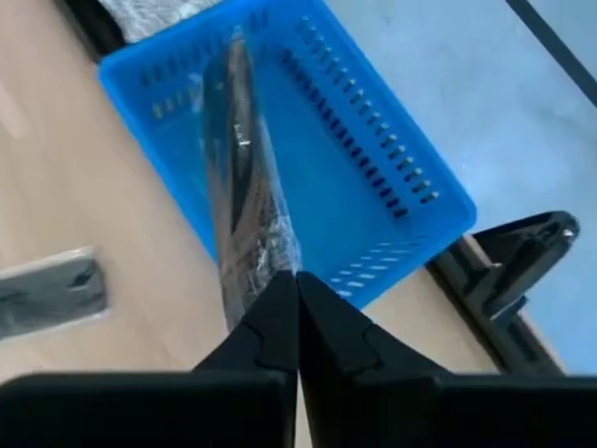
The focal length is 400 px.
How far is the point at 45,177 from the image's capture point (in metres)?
0.209

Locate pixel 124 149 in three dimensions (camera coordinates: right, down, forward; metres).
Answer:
(-0.099, -0.042, 0.222)

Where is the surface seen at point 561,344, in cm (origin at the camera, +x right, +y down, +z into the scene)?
(74.1, 34.0, 121.7)

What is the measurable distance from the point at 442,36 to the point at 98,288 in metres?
1.415

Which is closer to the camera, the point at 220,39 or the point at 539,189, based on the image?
the point at 220,39

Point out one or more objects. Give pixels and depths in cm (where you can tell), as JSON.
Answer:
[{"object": "small blue plastic bin", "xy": [361, 187], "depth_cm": 23.9}, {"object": "slim flat grey sachet", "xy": [243, 187]}]

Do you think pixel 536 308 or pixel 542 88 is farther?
pixel 542 88

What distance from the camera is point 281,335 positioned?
0.232 feet

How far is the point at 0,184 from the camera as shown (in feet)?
0.667

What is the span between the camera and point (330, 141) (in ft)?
0.794

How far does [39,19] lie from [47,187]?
0.347 feet

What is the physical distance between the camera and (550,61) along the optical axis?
1.405m

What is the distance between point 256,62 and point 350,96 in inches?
2.44

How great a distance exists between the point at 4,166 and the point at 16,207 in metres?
0.025

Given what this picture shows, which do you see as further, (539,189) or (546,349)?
(539,189)

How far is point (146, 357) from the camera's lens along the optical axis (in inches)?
7.97

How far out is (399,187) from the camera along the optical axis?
0.728 feet

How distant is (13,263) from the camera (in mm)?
197
